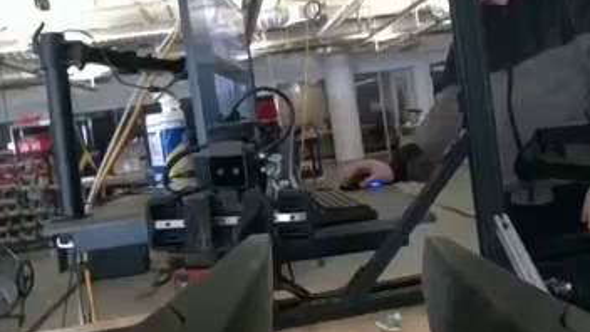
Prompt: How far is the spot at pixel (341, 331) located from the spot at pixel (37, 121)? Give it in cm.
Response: approx 452.4 cm

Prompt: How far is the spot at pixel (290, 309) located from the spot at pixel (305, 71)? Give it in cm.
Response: approx 407.1 cm

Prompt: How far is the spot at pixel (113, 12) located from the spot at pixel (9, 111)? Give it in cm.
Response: approx 118.2 cm

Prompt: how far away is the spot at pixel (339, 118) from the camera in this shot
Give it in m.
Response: Close to 4.529 m.

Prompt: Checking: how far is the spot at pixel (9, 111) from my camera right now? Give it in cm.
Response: Roughly 446.9 cm.

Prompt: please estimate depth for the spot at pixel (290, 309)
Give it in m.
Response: I'd estimate 0.617 m.

